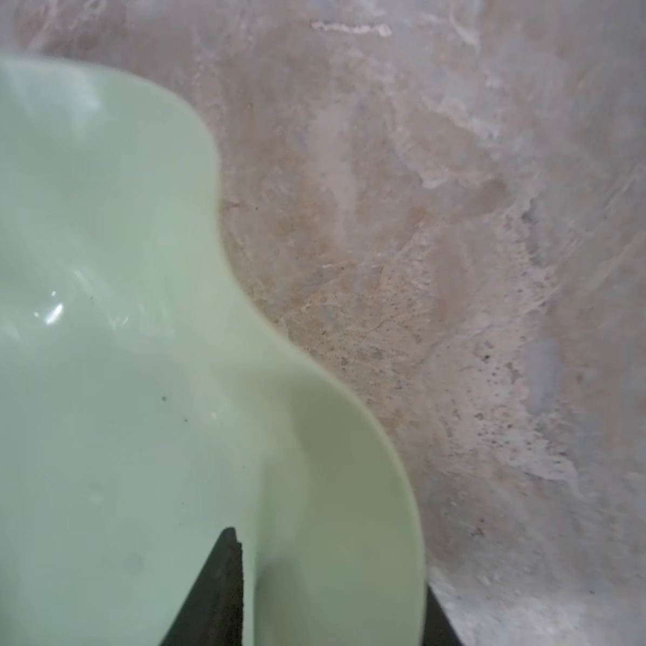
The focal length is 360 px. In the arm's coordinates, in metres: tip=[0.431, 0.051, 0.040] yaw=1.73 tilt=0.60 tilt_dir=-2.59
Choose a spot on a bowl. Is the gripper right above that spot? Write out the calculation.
Bowl: at (77, 411)
Where the gripper would land: (343, 516)
Gap right in the picture ~ -0.087 m
Gap up in the picture ~ 0.029 m
Picture right, in the arm's axes = (cos(yaw), sin(yaw)) = (cos(1.73), sin(1.73)) = (-0.159, 0.987)
Picture up, in the arm's axes = (-sin(yaw), cos(yaw)) = (-0.987, -0.159)
Move = gap right * picture right + gap up * picture up = -0.087 * (-0.159, 0.987) + 0.029 * (-0.987, -0.159) = (-0.015, -0.090) m
New position = tip + move = (0.431, 0.051) + (-0.015, -0.090) = (0.416, -0.039) m
Distance to move = sqrt((-0.015)**2 + (-0.090)**2) = 0.091 m
Lined up (within 0.02 m)? 0.091 >= 0.02, so no
